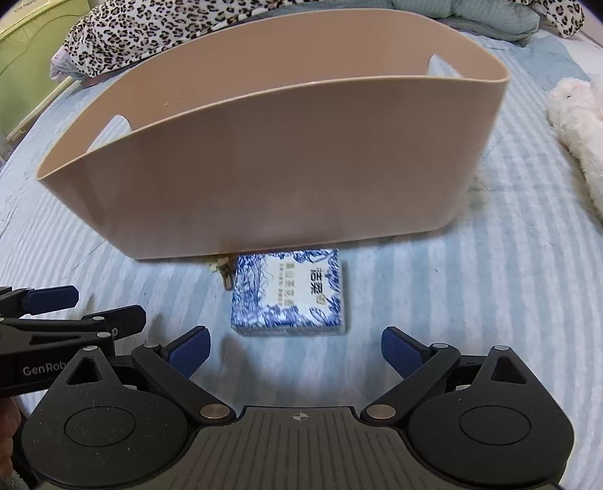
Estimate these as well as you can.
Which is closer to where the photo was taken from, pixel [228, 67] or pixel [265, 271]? pixel [265, 271]
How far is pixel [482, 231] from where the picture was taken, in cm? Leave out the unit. 16.9
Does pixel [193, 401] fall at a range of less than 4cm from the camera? nope
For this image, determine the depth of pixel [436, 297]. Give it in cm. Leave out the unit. 15.6
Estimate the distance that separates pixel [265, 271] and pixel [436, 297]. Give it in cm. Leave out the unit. 10.4
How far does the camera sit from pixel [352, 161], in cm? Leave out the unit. 11.2
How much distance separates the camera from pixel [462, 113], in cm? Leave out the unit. 8.7
